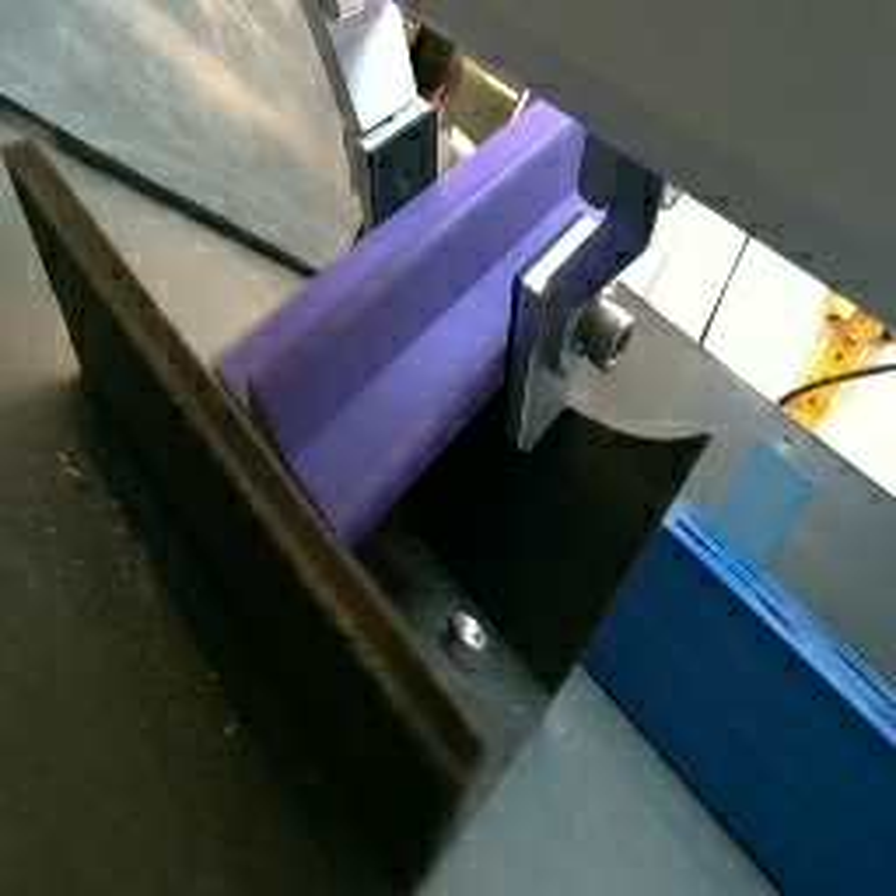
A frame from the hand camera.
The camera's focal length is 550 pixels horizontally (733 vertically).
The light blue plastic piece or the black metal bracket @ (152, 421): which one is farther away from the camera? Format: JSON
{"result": "light blue plastic piece"}
